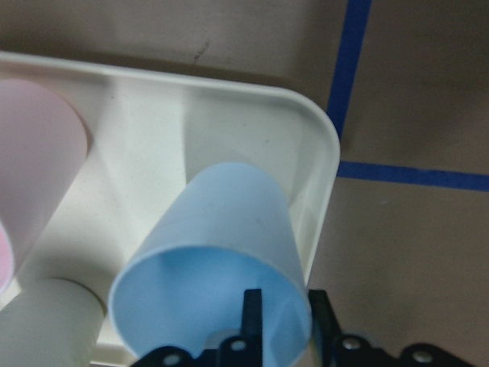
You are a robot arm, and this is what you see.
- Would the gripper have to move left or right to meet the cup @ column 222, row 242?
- Looks like left.
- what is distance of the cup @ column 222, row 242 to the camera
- Somewhere near 12.3 cm.
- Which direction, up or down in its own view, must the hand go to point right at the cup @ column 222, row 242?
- Should be up.
